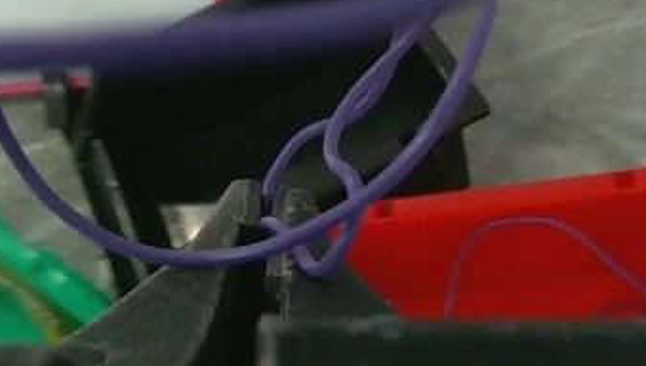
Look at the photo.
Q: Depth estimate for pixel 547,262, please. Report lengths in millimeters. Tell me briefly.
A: The depth of pixel 547,262 is 353 mm.
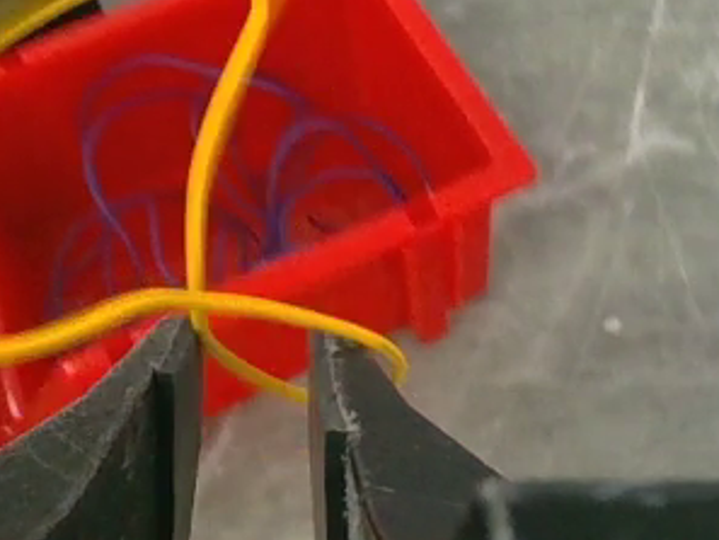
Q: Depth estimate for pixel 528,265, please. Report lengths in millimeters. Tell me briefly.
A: The depth of pixel 528,265 is 366 mm.
